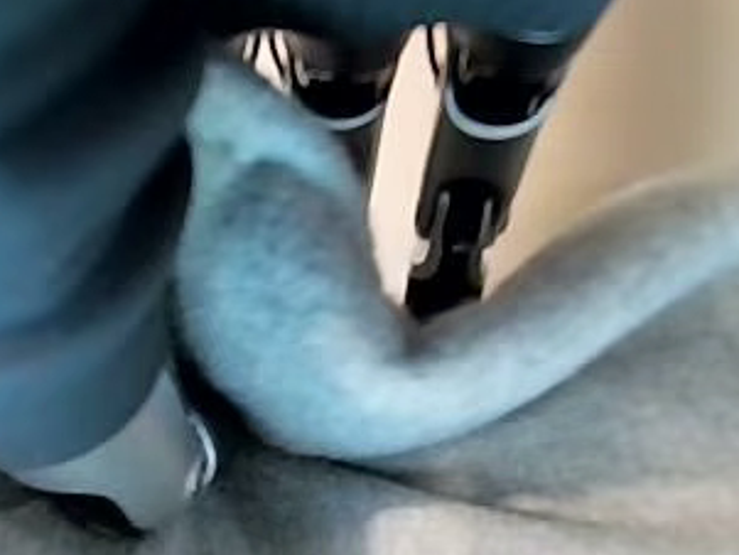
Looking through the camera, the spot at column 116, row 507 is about 3.2 inches away.
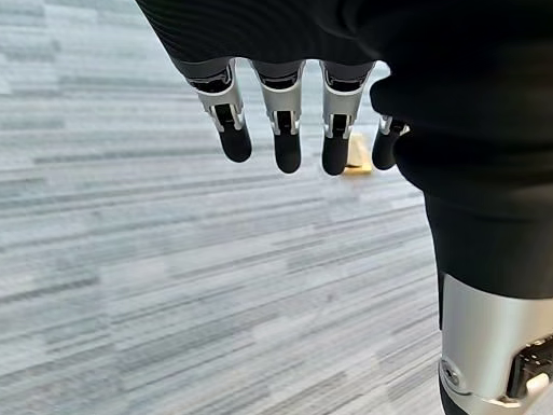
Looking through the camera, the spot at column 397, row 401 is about 26.5 inches away.
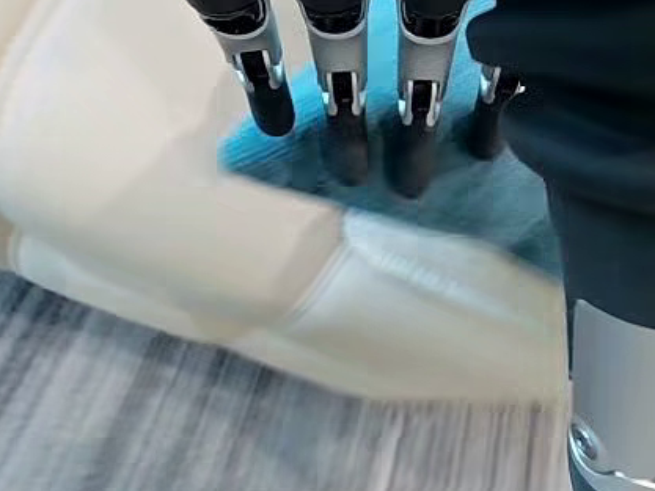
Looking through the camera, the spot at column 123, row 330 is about 22.3 inches away.
